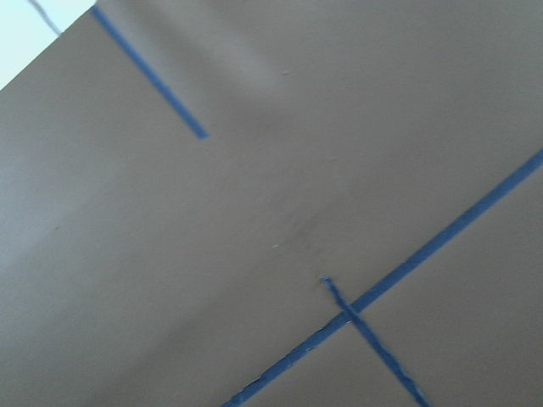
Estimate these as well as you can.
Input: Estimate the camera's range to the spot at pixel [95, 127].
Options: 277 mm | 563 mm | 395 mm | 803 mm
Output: 395 mm
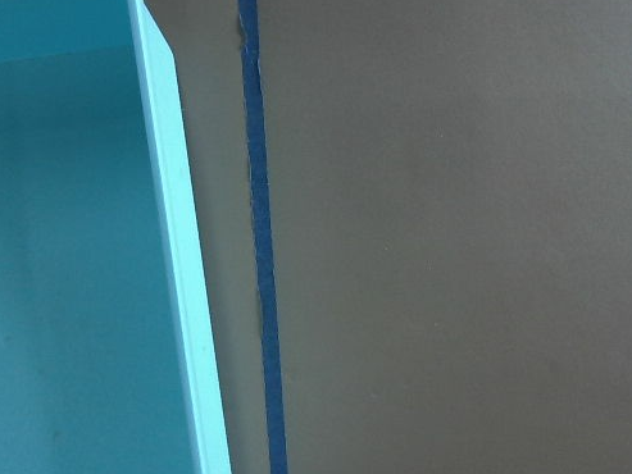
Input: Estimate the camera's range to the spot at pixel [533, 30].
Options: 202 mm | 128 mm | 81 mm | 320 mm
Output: 320 mm
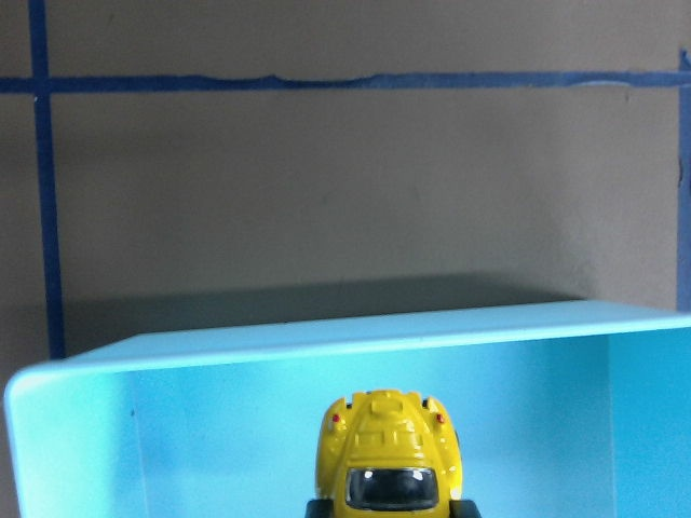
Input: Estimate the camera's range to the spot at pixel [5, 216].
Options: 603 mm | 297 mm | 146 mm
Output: 297 mm
